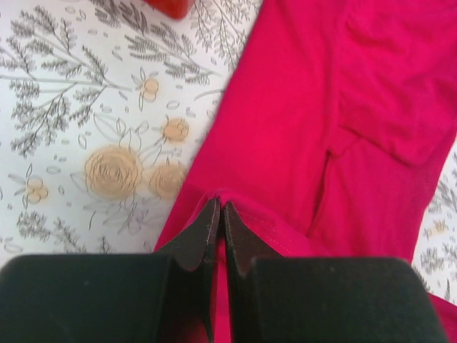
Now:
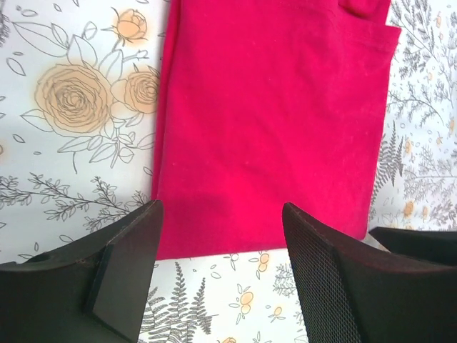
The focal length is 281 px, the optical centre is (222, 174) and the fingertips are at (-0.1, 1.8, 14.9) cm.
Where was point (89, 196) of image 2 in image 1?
[91, 250]
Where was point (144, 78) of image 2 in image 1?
[172, 170]
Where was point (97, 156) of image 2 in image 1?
[110, 221]
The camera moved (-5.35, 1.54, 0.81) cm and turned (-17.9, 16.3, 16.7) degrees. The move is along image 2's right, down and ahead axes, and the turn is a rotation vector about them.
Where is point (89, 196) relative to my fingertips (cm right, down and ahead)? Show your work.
Match in image 1: (91, 250)
Lens distortion: small
With the camera's turn undone = (91, 250) rotated by (17.9, -16.3, -16.7) degrees = (9, 217)
Disparity in x = 9 - 89 = -80 px
Pixels from centre = 9 - 222 = -213 px
Depth = (focal length * move right - pixels from centre * move ahead) / disparity = (281 * (-5.35) - (-213) * 0.81) / (-80) = (-1503.35 - (-172.53)) / (-80) = -1330.82 / (-80) = 16.6 cm
Right of the camera = (x - centre x) * depth / focal length = (89 - 222) * 16.6 / 281 = -7.9 cm
Down from the camera = (y - centre y) * depth / focal length = (196 - 174) * 16.6 / 281 = 1.3 cm
Offset = (right, down, depth) - fingertips = (-7.9, 1.3, 16.6) - (-0.1, 1.8, 14.9) = (-7.8, -0.5, 1.7) cm
Would the fingertips close on that exact spot? no
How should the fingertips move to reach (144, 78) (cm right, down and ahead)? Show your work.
Match in image 1: (172, 170)
Lens distortion: small
With the camera's turn undone = (172, 170) rotated by (17.9, -16.3, -16.7) degrees = (65, 105)
Disparity in x = 65 - 144 = -79 px
Pixels from centre = 65 - 222 = -157 px
Depth = (focal length * move right - pixels from centre * move ahead) / disparity = (281 * (-5.35) - (-157) * 0.81) / (-79) = (-1503.35 - (-127.17)) / (-79) = -1376.18 / (-79) = 17.4 cm
Right of the camera = (x - centre x) * depth / focal length = (144 - 222) * 17.4 / 281 = -4.8 cm
Down from the camera = (y - centre y) * depth / focal length = (78 - 174) * 17.4 / 281 = -5.9 cm
Offset = (right, down, depth) - fingertips = (-4.8, -5.9, 17.4) - (-0.1, 1.8, 14.9) = (-4.7, -7.7, 2.5) cm
Would the fingertips close on that exact spot? no
